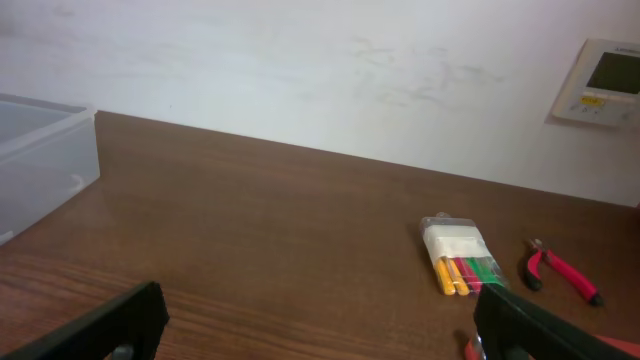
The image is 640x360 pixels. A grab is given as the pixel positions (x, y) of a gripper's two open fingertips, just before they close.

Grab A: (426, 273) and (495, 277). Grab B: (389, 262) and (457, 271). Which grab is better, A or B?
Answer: A

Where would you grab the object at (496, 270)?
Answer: [[432, 278], [500, 286]]

